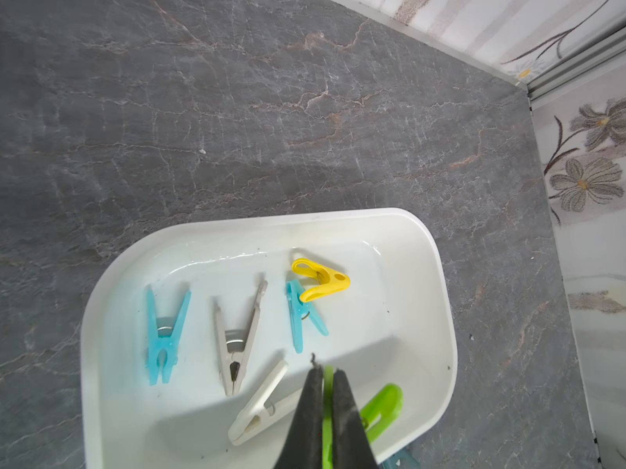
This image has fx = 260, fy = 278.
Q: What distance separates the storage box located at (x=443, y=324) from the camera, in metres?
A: About 0.225 metres from the camera.
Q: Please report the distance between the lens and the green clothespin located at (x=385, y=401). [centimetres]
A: Estimated at 10.8 centimetres.
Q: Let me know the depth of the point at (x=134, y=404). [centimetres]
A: Its depth is about 16.5 centimetres.
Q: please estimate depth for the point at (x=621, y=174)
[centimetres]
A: About 43.8 centimetres.
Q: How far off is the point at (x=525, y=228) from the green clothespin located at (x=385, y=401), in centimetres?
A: Looks like 45.7 centimetres.
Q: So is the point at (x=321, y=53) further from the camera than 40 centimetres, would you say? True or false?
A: False.
